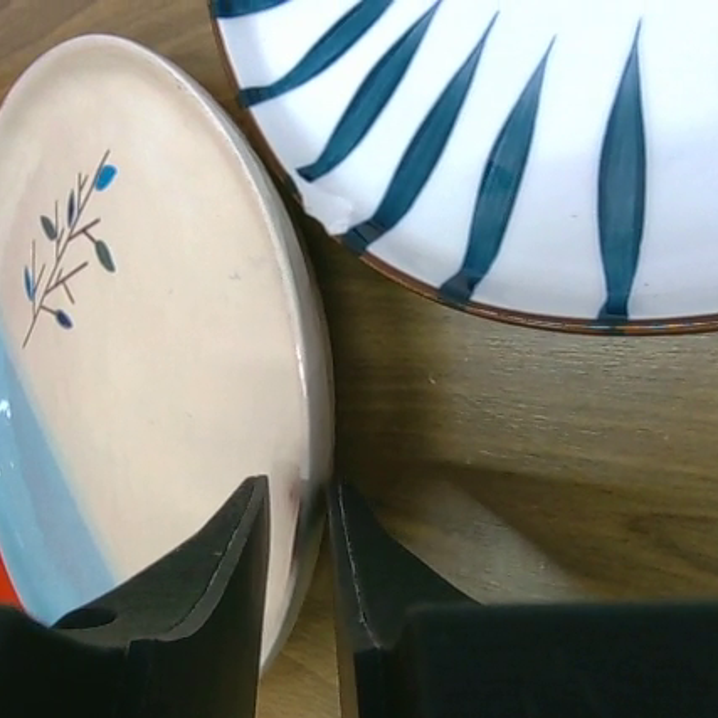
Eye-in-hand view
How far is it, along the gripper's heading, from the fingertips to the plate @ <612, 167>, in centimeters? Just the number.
2.7
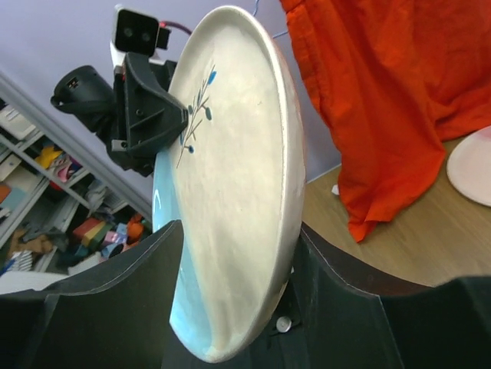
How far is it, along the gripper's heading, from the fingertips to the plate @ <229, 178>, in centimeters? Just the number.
2.9
